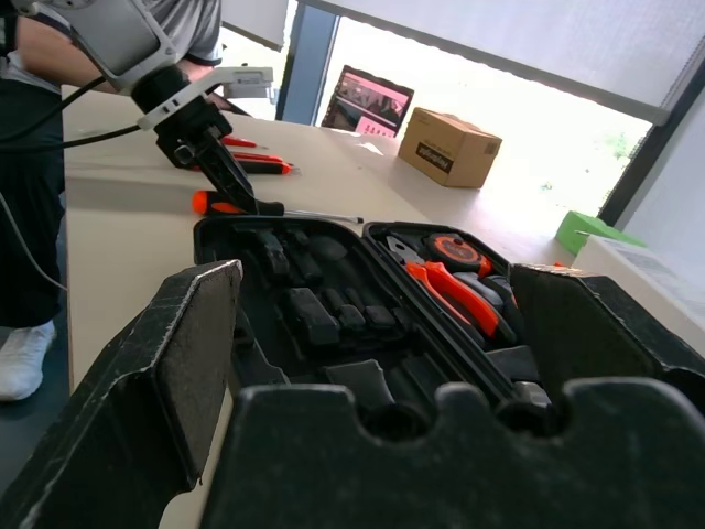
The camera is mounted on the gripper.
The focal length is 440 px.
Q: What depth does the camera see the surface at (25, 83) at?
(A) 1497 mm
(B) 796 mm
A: B
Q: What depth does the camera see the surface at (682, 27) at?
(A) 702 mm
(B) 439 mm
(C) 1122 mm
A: A
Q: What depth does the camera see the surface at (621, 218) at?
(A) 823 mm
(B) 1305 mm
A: A
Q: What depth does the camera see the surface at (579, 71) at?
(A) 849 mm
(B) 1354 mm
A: A
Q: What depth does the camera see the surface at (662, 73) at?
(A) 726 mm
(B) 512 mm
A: A
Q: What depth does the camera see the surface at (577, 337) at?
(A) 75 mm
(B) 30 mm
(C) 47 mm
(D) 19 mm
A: A
